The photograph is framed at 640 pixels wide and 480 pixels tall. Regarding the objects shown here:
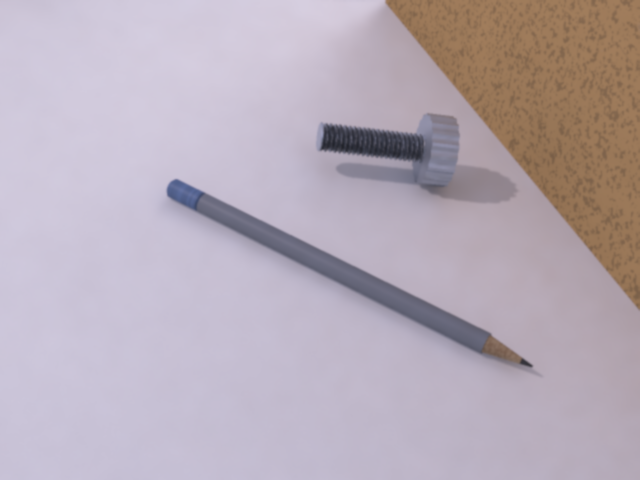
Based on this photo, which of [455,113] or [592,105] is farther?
[455,113]

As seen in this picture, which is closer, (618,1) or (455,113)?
(618,1)

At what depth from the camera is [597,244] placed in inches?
15.12

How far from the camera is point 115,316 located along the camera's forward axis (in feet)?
1.005

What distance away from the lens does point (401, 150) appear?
39.7 cm

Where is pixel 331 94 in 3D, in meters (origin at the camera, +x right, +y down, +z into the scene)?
(0.005, -0.067, 0.461)

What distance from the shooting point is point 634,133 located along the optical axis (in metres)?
0.361

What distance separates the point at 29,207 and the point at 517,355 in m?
0.172

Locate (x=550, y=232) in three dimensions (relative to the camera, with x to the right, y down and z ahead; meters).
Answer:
(0.091, -0.003, 0.395)

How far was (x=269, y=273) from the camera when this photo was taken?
0.339 meters

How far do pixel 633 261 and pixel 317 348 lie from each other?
129mm

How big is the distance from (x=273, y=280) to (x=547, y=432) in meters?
0.102

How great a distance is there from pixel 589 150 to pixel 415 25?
0.175 meters

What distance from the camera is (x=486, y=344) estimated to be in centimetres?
32.0

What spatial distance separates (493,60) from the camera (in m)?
0.456

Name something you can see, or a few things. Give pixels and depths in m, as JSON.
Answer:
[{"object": "bolt", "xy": [419, 147], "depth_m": 0.398}]

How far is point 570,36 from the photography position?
0.398m

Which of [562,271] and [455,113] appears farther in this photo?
[455,113]
